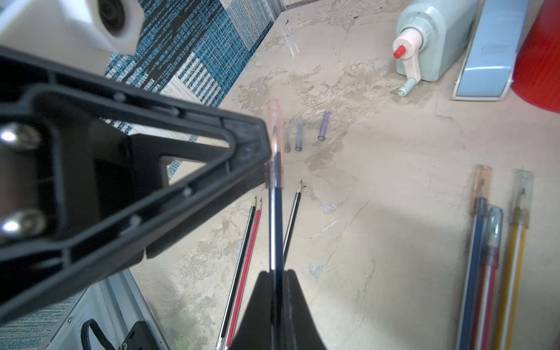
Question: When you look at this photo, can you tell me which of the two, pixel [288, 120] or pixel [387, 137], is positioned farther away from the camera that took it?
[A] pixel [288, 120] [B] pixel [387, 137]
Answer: A

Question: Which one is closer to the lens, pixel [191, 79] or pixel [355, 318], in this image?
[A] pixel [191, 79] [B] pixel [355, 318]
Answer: B

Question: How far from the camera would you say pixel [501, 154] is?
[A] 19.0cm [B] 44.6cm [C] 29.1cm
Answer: A

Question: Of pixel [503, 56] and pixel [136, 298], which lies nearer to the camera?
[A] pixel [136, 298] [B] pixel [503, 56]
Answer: B

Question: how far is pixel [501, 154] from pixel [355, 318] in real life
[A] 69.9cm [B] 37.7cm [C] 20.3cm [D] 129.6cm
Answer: C

